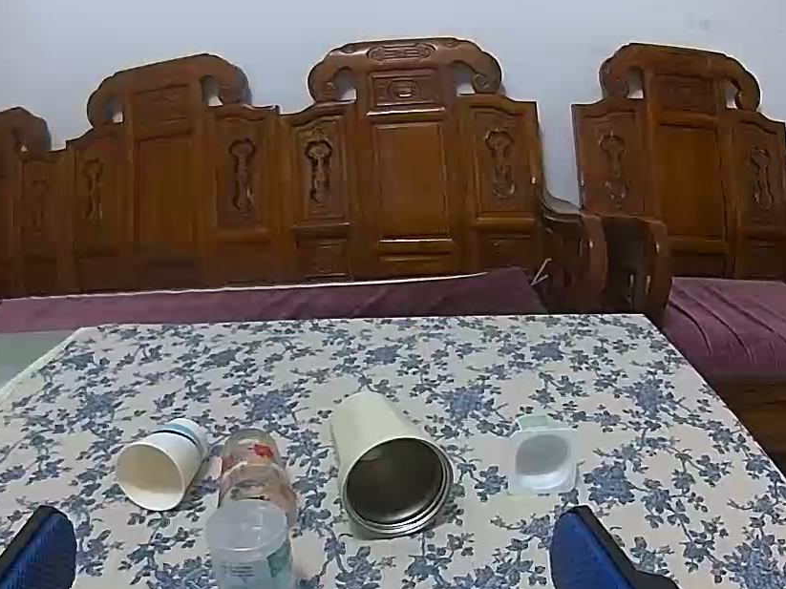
How wide do my fingers need to spread to hold the small white cup at [154, 467]? Answer in millimetres. Digits only. Answer: 66
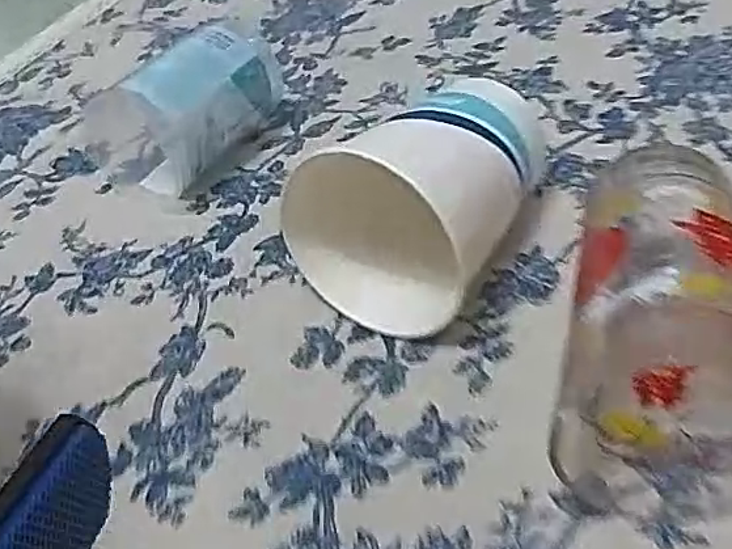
How wide do my fingers need to spread to hold the white paper cup at [393, 219]? Answer in millimetres. Digits only. Answer: 60
